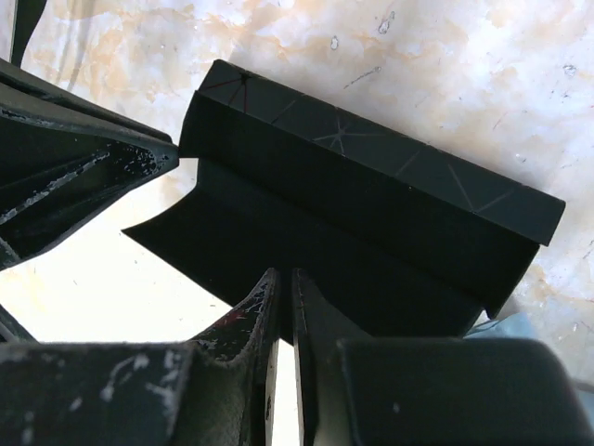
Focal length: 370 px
Input: Distance from the surface at column 445, row 330 to the surface at column 312, row 59? Reply in plain English.
Output: Straight-line distance, the surface at column 312, row 59 to the surface at column 445, row 330: 144 millimeters.
Input: Tell me which of the surface at column 392, row 152 and the surface at column 180, row 426 sits nearer to the lens. Answer in a sentence.
Output: Out of the surface at column 392, row 152 and the surface at column 180, row 426, closest to the camera is the surface at column 180, row 426.
Input: Estimate the real-world distance between the surface at column 392, row 152 and the surface at column 197, row 235. Answer in a sentence.
Output: In the real scene, the surface at column 392, row 152 and the surface at column 197, row 235 are separated by 99 millimeters, point to point.
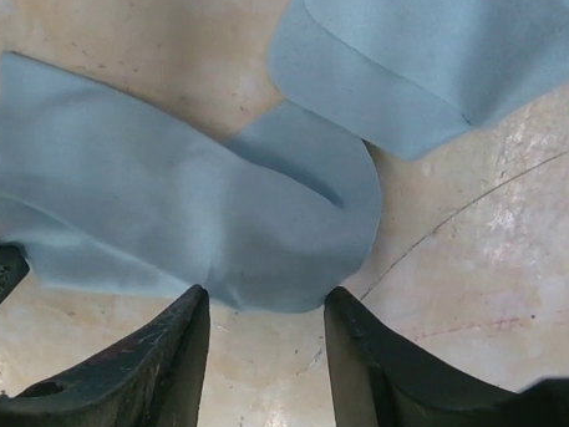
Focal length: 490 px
Input: Distance from the surface at column 547, row 337 to the surface at column 193, row 320? Reply in plain English.
Output: Straight-line distance, the surface at column 193, row 320 to the surface at column 547, row 337: 110 millimeters.
Input: Tell me which of the surface at column 445, row 159 and the surface at column 193, row 320 sits nearer to the lens. Answer in a sentence.
Output: Out of the surface at column 445, row 159 and the surface at column 193, row 320, closest to the camera is the surface at column 193, row 320.
Input: Estimate the real-world distance between the surface at column 55, row 253 and the surface at column 155, row 148. Answer in a sentence.
Output: In the real scene, the surface at column 55, row 253 and the surface at column 155, row 148 are separated by 55 millimeters, point to point.
